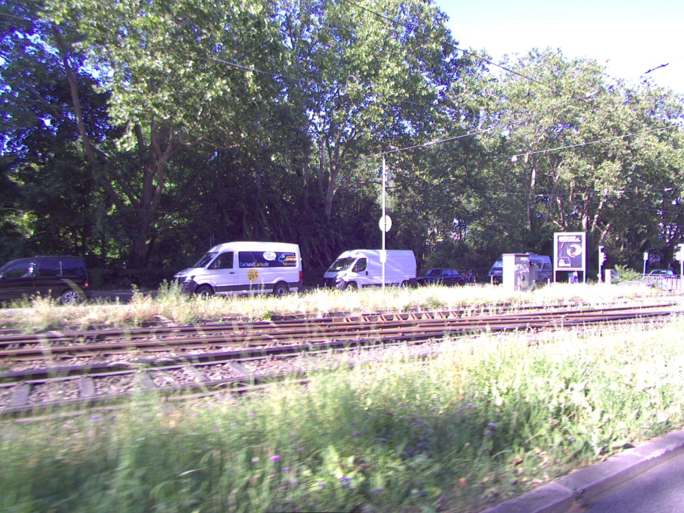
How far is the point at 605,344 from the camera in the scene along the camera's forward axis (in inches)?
250

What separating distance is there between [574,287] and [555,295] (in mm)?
3229

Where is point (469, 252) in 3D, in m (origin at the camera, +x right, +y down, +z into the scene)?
(11.74, -0.36, 39.79)

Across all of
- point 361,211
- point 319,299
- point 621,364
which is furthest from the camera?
point 361,211

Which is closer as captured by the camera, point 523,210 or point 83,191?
point 83,191

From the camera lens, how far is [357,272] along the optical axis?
73.7 feet

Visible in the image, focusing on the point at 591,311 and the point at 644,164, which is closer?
the point at 591,311

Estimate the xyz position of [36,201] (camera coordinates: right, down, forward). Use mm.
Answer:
(-13266, -2272, 17592)

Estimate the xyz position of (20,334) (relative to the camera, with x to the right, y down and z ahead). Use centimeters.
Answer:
(-625, 146, 783)

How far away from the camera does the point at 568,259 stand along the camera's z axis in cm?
2359

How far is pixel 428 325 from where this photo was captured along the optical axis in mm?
10626

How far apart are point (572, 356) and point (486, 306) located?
10.5m

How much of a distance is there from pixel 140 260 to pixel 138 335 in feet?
52.0

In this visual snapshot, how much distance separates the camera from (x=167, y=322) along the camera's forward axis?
9567mm

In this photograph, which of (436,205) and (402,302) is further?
(436,205)

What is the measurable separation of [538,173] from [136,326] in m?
56.9

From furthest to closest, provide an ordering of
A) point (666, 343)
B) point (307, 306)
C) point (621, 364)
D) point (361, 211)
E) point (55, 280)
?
1. point (361, 211)
2. point (55, 280)
3. point (307, 306)
4. point (666, 343)
5. point (621, 364)

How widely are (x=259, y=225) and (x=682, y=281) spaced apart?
27.7 m

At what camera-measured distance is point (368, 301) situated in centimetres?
1368

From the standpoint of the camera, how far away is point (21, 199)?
17.2m

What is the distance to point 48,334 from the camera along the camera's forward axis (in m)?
7.50

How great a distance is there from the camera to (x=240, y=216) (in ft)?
85.1

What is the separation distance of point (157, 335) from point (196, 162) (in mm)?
18798
